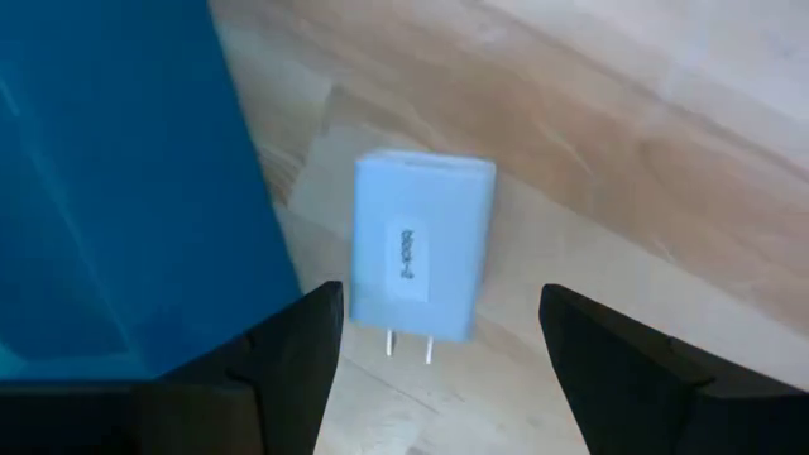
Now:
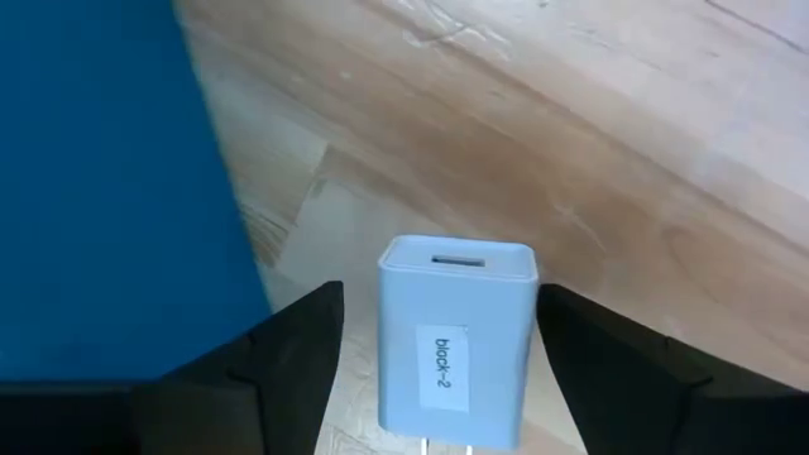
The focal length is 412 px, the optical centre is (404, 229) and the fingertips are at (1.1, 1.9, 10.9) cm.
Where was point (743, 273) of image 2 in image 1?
[712, 180]
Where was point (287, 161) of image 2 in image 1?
[296, 102]
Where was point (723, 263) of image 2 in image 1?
[694, 172]
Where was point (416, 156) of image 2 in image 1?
[413, 90]
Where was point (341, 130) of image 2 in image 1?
[344, 69]
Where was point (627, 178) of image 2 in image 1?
[604, 99]
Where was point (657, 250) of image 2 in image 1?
[635, 165]
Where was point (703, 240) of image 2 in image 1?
[674, 152]
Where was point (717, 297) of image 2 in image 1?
[691, 204]
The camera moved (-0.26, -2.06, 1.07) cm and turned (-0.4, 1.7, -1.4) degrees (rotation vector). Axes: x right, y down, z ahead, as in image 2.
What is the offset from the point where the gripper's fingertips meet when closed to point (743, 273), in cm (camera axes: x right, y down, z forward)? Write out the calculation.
In image 1: (712, 180)
Lens distortion: small
Corrected for the turn = (712, 180) rotated by (0.4, -1.7, 1.4) degrees = (695, 185)
Parallax in y = 185 - 273 = -88 px
Pixels from centre = 185 - 229 = -44 px
Depth = (focal length * move down - pixels from centre * move ahead) / parallax = (412 * (-2.06) - (-44) * 1.07) / (-88) = (-848.72 - (-47.08)) / (-88) = -801.64 / (-88) = 9.1 cm
Right of the camera = (x - centre x) * depth / focal length = (743 - 404) * 9.1 / 412 = 7.5 cm
Down from the camera = (y - centre y) * depth / focal length = (273 - 229) * 9.1 / 412 = 1.0 cm
From the fingertips = (right, down, depth) - fingertips = (7.5, 1.0, 9.1) - (1.1, 1.9, 10.9) = (6.4, -0.9, -1.8) cm
Would closing now pinch that exact spot? no
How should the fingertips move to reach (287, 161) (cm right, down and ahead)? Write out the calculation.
In image 1: (296, 102)
Lens distortion: small
Corrected for the turn = (296, 102) rotated by (0.4, -1.7, 1.4) degrees = (286, 95)
Parallax in y = 95 - 161 = -66 px
Pixels from centre = 95 - 229 = -134 px
Depth = (focal length * move down - pixels from centre * move ahead) / parallax = (412 * (-2.06) - (-134) * 1.07) / (-66) = (-848.72 - (-143.38)) / (-66) = -705.34 / (-66) = 10.7 cm
Right of the camera = (x - centre x) * depth / focal length = (287 - 404) * 10.7 / 412 = -3.0 cm
Down from the camera = (y - centre y) * depth / focal length = (161 - 229) * 10.7 / 412 = -1.8 cm
From the fingertips = (right, down, depth) - fingertips = (-3.0, -1.8, 10.7) - (1.1, 1.9, 10.9) = (-4.1, -3.7, -0.2) cm
Would closing now pinch that exact spot? no
